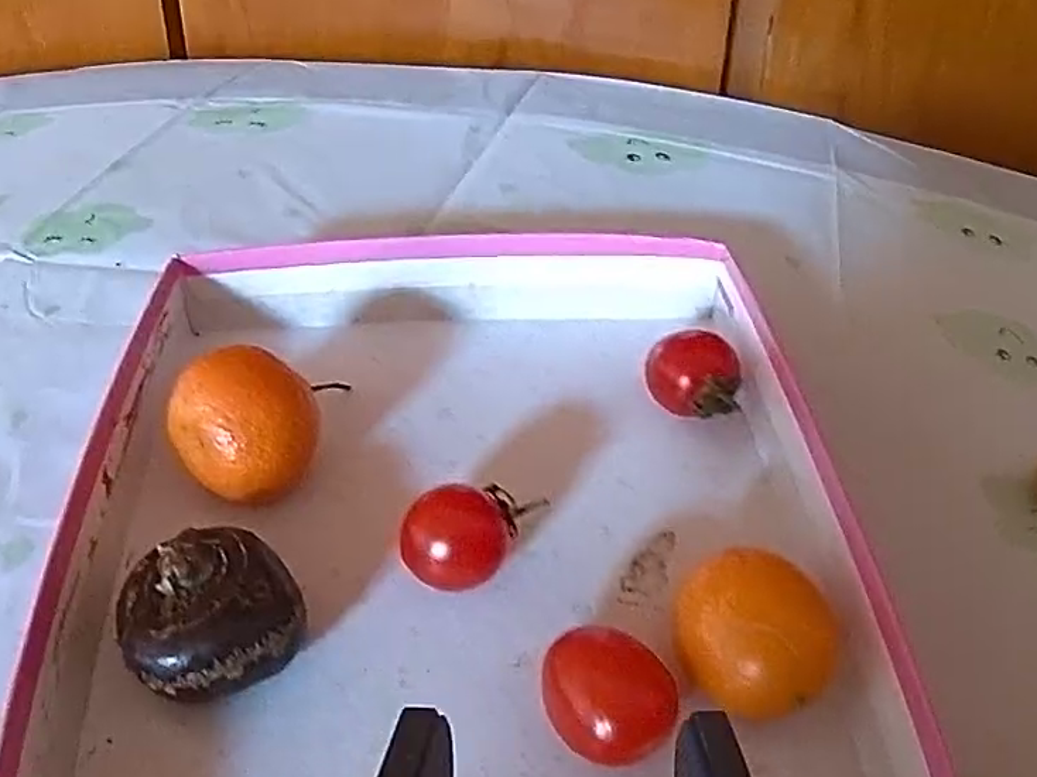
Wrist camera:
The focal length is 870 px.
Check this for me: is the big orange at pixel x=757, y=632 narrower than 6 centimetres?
Yes
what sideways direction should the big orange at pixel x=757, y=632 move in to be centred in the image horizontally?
Left
